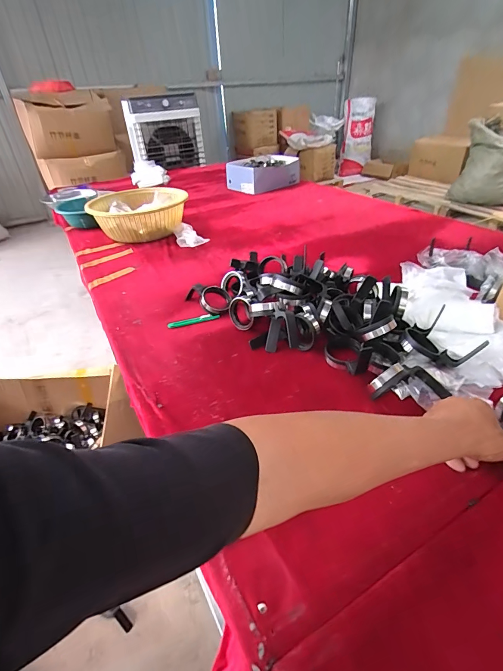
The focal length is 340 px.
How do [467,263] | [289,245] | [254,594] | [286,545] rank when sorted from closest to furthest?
[254,594] < [286,545] < [467,263] < [289,245]

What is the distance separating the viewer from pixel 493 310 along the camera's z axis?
677 millimetres

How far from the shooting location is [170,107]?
2.28 m

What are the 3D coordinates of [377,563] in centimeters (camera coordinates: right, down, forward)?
(13.9, 25.3, 38.0)

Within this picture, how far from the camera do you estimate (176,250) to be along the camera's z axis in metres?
1.13

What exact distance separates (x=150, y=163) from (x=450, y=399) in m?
1.95

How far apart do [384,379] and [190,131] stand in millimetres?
2536

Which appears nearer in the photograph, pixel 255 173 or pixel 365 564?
pixel 365 564

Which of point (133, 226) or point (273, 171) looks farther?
point (273, 171)

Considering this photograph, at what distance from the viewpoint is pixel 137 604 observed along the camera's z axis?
0.93 meters

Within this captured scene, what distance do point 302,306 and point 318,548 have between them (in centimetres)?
42.8

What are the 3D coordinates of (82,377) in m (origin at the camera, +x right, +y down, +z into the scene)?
(-0.609, 0.150, 1.238)

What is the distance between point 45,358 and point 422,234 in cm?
192.8

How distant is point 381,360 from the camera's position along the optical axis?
63.3cm

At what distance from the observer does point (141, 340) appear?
73.9 centimetres

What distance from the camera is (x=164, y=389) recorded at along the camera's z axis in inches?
24.73

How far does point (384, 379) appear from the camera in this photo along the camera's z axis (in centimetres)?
51.6

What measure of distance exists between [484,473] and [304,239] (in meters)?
0.88

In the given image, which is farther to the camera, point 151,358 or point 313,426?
point 151,358

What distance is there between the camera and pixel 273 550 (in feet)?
1.28

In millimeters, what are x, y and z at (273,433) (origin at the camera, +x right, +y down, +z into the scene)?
(18, 80, 280)

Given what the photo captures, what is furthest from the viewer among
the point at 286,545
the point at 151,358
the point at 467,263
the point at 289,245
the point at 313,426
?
the point at 289,245

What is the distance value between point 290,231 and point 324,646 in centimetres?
111.8
